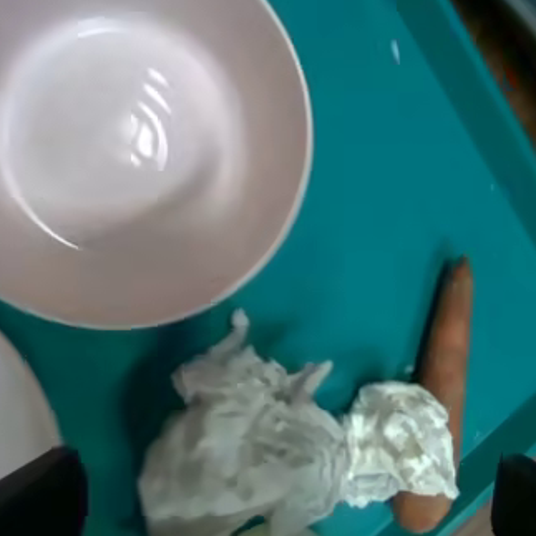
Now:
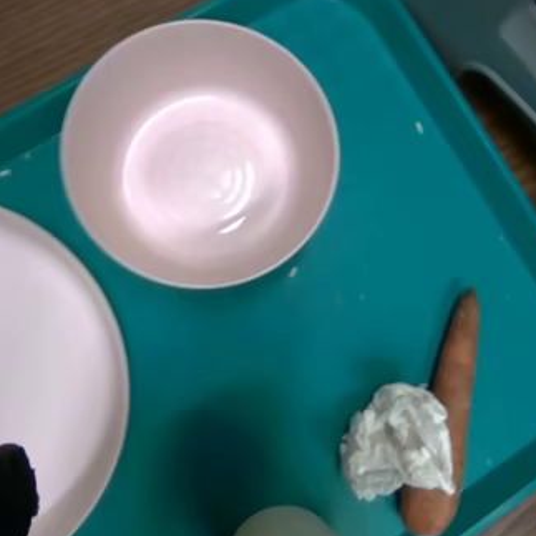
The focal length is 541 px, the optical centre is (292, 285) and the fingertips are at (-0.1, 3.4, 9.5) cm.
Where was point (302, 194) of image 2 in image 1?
[262, 168]
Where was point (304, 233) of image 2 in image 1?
[275, 235]
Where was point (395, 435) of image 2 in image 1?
[391, 442]
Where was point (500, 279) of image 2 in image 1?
[492, 238]
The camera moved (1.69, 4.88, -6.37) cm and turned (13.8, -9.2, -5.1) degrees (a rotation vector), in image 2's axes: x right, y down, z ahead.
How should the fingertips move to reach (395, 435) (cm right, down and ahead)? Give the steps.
In image 1: (391, 442)
Lens distortion: small
Without the rotation = (391, 442) rotated by (-13.8, 9.2, 5.1) degrees = (478, 623)
Disparity in y = 623 - 435 = 188 px
Pixels from centre = 623 - 285 = 338 px
Depth = (focal length * move down - pixels from centre * move ahead) / disparity = (541 * 4.88 - 338 * (-6.37)) / 188 = (2640.08 - (-2153.06)) / 188 = 4793.14 / 188 = 25.5 cm
Right of the camera = (x - centre x) * depth / focal length = (395 - 292) * 25.5 / 541 = 4.9 cm
Down from the camera = (y - centre y) * depth / focal length = (435 - 285) * 25.5 / 541 = 7.1 cm
From the fingertips = (right, down, depth) - fingertips = (4.9, 7.1, 25.5) - (-0.1, 3.4, 9.5) = (5.0, 3.7, 16.0) cm
Would closing now pinch that exact spot? no
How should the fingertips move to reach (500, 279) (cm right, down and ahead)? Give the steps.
In image 1: (492, 238)
Lens distortion: small
Without the rotation = (492, 238) rotated by (-13.8, 9.2, 5.1) degrees = (599, 395)
Disparity in y = 395 - 279 = 116 px
Pixels from centre = 395 - 285 = 110 px
Depth = (focal length * move down - pixels from centre * move ahead) / disparity = (541 * 4.88 - 110 * (-6.37)) / 116 = (2640.08 - (-700.7)) / 116 = 3340.78 / 116 = 28.8 cm
Right of the camera = (x - centre x) * depth / focal length = (500 - 292) * 28.8 / 541 = 11.1 cm
Down from the camera = (y - centre y) * depth / focal length = (279 - 285) * 28.8 / 541 = -0.3 cm
From the fingertips = (right, down, depth) - fingertips = (11.1, -0.3, 28.8) - (-0.1, 3.4, 9.5) = (11.2, -3.7, 19.3) cm
Would closing now pinch that exact spot? no
